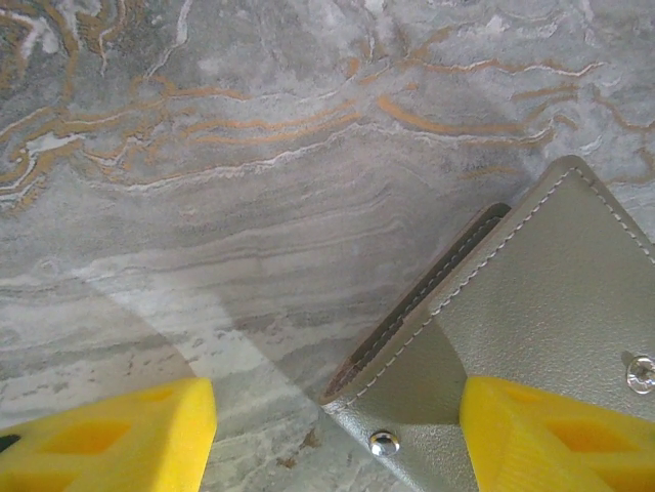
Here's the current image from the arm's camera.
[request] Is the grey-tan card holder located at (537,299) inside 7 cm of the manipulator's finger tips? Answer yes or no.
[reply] yes
